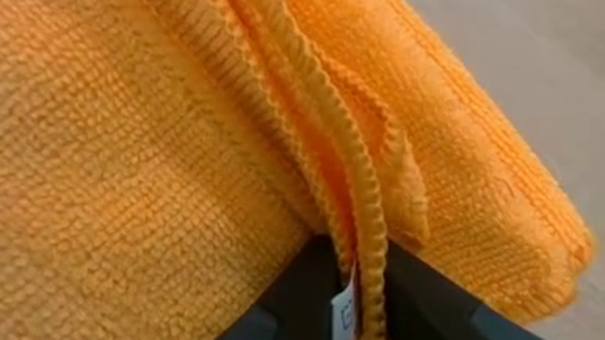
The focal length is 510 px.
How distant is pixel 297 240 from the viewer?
0.344 ft

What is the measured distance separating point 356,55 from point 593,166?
2.94 inches

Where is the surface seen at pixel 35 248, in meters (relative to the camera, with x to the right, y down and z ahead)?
(-0.050, 0.015, 0.095)

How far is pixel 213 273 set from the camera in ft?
0.337

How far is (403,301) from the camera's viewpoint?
0.080 m

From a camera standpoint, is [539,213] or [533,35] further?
[533,35]

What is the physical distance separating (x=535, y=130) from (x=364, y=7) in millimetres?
58

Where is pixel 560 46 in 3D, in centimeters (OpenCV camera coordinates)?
(6.7, -3.2, 13.2)

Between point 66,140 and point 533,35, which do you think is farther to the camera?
point 533,35

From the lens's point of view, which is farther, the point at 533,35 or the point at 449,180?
the point at 533,35

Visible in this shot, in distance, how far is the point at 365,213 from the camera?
3.79 inches

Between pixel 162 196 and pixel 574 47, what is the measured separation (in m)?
0.111

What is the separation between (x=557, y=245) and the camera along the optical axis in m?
0.108

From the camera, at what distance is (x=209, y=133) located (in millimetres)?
103

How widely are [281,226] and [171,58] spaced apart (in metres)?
0.040

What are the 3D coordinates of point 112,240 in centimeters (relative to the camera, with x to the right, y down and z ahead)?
(-3.7, 1.4, 9.8)

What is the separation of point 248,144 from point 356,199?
2.4cm

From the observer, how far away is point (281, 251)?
0.343ft

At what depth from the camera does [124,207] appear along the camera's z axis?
0.327ft

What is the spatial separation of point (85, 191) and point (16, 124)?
17 millimetres

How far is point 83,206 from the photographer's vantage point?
0.323ft
